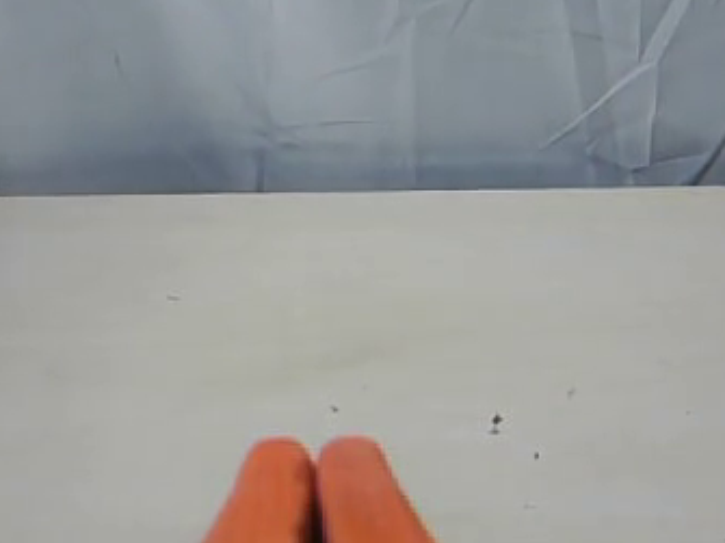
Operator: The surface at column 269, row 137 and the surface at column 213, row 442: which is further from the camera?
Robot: The surface at column 269, row 137
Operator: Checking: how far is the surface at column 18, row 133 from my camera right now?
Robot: About 73.6 centimetres
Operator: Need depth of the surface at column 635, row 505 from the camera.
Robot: About 42.2 centimetres
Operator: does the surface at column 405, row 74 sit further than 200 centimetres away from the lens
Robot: No
